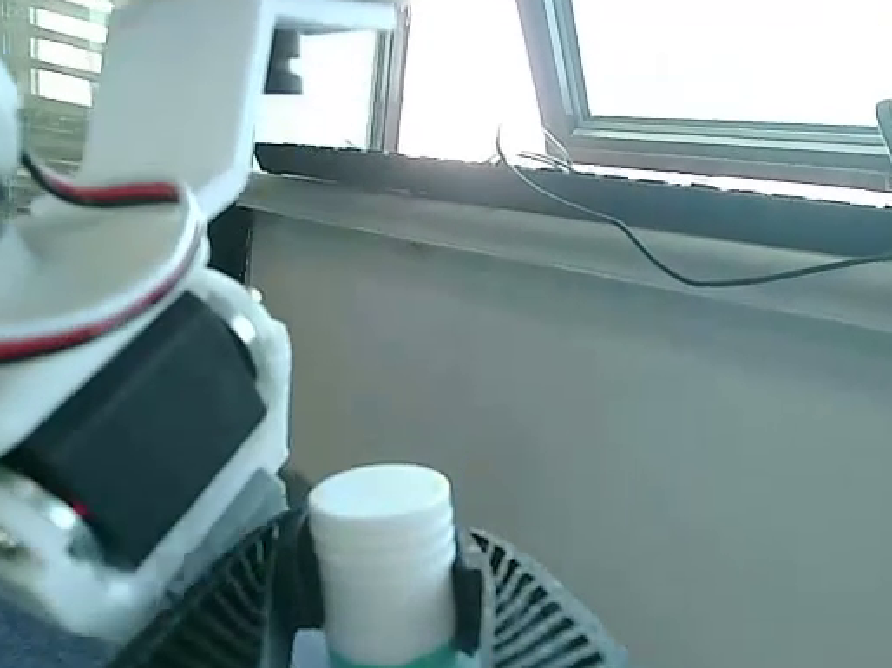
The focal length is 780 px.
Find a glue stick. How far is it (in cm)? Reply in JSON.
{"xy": [380, 517], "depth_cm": 10.9}
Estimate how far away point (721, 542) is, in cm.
41.8
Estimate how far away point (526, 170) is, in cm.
39.9
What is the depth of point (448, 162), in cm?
43.2
